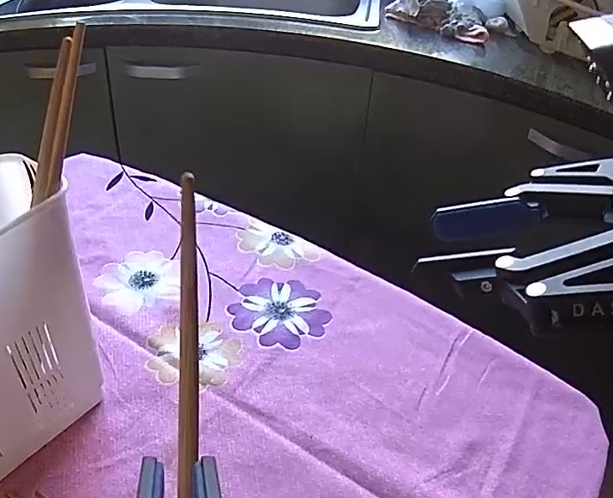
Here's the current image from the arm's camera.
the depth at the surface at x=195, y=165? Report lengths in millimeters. approximately 858 mm
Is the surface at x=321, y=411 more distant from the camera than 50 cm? no
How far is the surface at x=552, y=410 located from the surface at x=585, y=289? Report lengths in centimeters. approximately 20.9 cm
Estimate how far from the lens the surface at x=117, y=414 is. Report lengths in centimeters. approximately 29.9 cm
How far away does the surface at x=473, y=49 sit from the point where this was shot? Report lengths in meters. approximately 0.748 m
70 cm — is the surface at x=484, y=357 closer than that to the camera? yes
